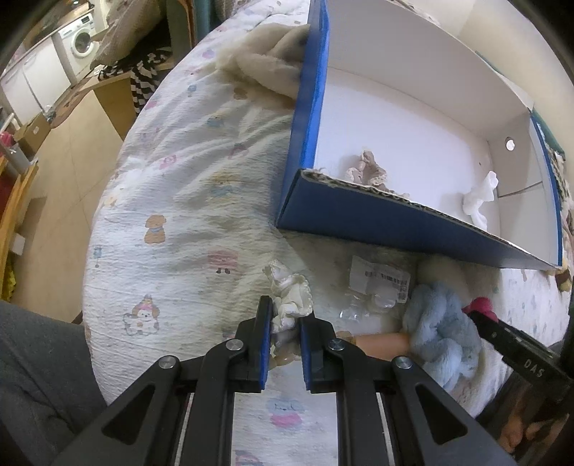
The beige scrap located at [366, 169] sits 180mm from the camera.
Of the spot at pixel [400, 380] and the fluffy light-blue toy located at [441, 333], the lower depth value goes to the spot at pixel [400, 380].
The distance between the lens and the spot at pixel [402, 245] is 159mm.
The camera sees the spot at pixel [240, 394] at a depth of 124mm.
A string stretched from the beige scrap located at [366, 169] to the fluffy light-blue toy located at [441, 333] would measure 154mm.
Going straight from the spot at pixel [216, 397] to the spot at pixel [240, 394] covers 92mm.
